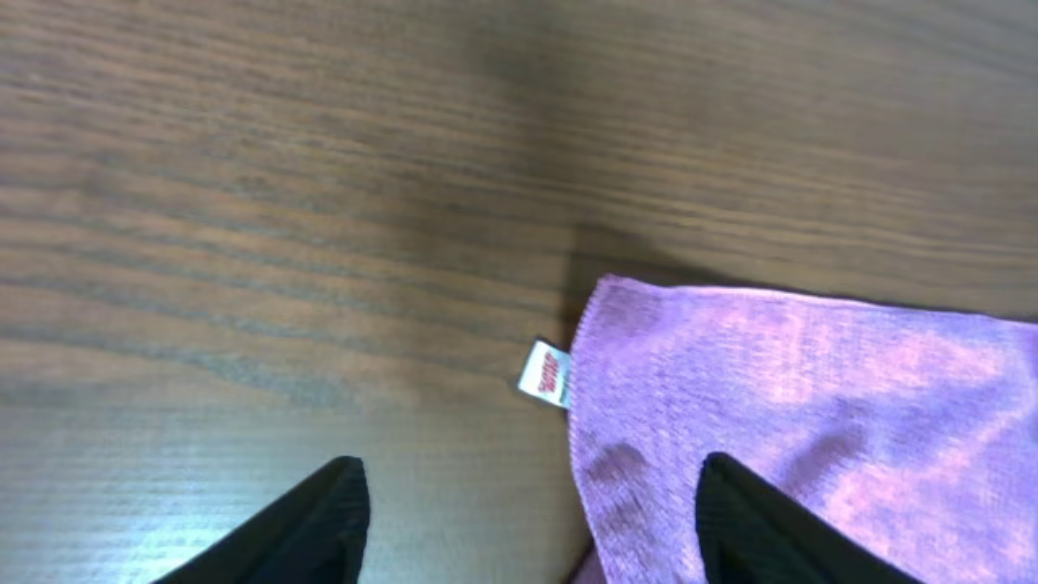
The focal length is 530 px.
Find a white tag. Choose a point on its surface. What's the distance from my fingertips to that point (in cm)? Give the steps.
Where the fingertips would meet: at (518, 479), depth ≈ 9.5 cm
White tag: at (545, 372), depth ≈ 20.7 cm
Ahead = object depth − fingertip depth = 20.7 − 9.5 = 11.2 cm
Right of the fingertips ≈ 0.9 cm
Down from the fingertips ≈ -0.3 cm
Total distance = √(ahead² + right² + down²) = √(11.2² + 0.9² + (-0.3)²) = 11.2 cm
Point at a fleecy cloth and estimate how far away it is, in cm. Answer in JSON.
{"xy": [866, 399], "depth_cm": 25.0}
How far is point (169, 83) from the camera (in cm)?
17.9
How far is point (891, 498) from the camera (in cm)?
24.9
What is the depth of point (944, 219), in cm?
27.3
